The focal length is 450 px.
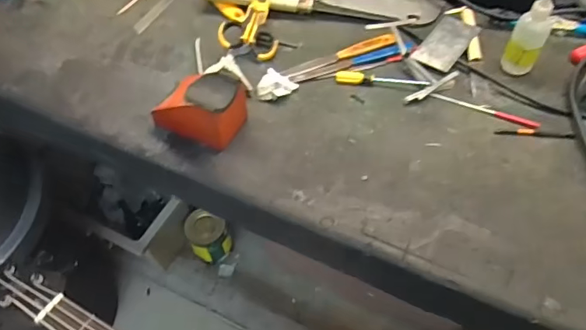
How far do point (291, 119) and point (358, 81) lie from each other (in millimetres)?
101

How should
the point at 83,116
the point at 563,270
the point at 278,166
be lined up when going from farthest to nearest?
the point at 83,116 > the point at 278,166 > the point at 563,270

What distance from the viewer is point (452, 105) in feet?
1.80

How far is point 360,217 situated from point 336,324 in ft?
2.38

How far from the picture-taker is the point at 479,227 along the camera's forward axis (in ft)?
1.46

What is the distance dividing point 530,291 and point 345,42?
1.269ft

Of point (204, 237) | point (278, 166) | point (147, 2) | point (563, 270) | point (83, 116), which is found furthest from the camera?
point (204, 237)

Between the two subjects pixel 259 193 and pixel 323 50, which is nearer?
pixel 259 193

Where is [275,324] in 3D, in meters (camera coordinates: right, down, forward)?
(-0.045, 0.409, 1.135)

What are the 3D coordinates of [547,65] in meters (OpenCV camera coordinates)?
(0.320, -0.124, 0.585)

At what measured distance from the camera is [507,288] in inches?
16.25

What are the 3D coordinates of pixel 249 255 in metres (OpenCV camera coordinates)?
(-0.116, 0.244, 1.201)

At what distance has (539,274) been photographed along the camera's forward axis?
0.42m

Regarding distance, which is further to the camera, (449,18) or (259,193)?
(449,18)

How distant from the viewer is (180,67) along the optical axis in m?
0.61

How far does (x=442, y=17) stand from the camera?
640mm

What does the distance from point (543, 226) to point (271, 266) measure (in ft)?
2.69

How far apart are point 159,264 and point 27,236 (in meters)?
0.48

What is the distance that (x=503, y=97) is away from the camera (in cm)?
55.5

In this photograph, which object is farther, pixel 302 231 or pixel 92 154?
pixel 92 154

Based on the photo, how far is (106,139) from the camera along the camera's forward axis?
543 mm

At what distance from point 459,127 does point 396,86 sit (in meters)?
0.10

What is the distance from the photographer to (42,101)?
0.58 meters
